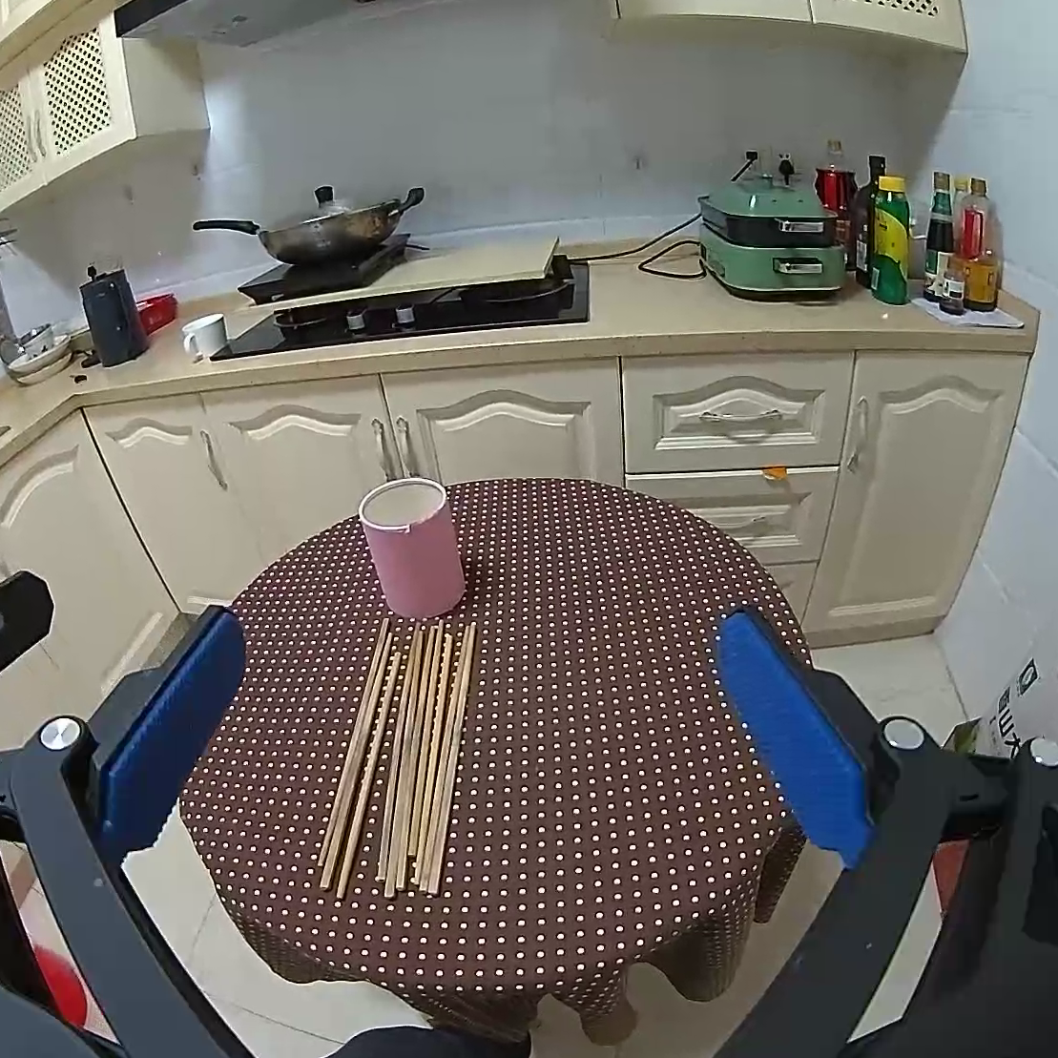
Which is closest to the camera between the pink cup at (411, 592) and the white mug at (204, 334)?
The pink cup
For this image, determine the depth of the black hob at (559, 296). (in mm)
1063 mm
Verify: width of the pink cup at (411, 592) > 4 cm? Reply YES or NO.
YES
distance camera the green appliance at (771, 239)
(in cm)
84.7 cm
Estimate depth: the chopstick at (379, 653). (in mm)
484 mm
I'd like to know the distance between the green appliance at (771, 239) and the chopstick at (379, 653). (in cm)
85.4 cm
